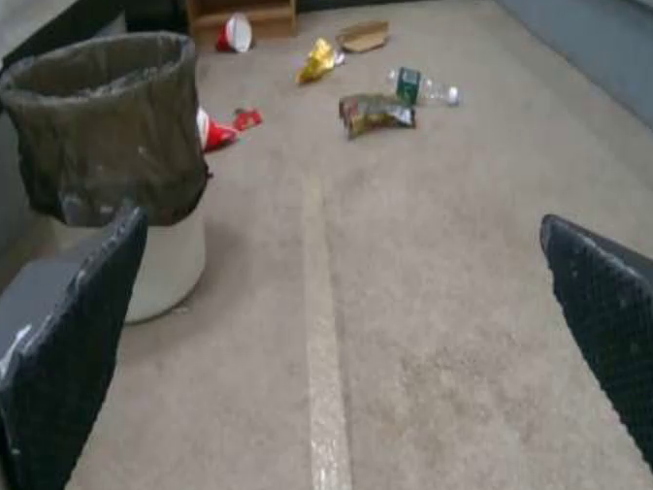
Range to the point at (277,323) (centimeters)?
62.6 centimeters.
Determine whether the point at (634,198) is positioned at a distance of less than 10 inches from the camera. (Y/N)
N
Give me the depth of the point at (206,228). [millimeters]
Looks like 793 millimeters.
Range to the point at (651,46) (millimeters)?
Roughly 962 millimeters.
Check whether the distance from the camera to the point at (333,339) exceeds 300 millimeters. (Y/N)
Y
